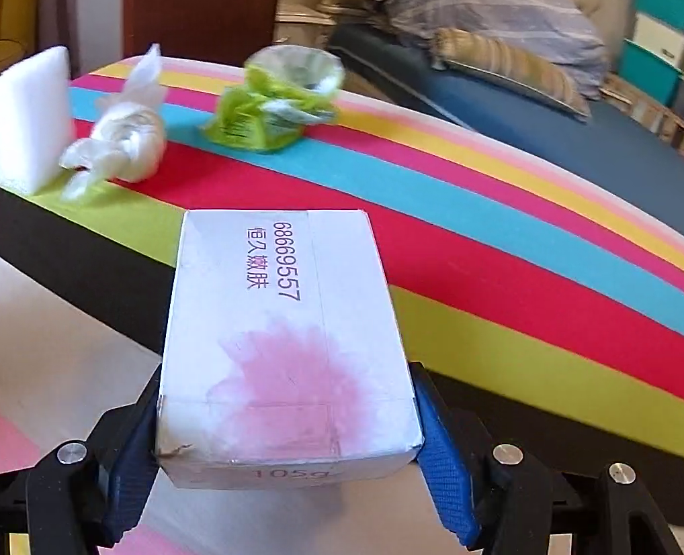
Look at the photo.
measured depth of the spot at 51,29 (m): 1.081
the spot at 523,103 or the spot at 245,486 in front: spot at 245,486
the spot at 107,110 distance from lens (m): 0.210
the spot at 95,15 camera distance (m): 1.040
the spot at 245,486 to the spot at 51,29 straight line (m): 1.763
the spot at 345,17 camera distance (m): 1.569
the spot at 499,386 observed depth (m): 0.171
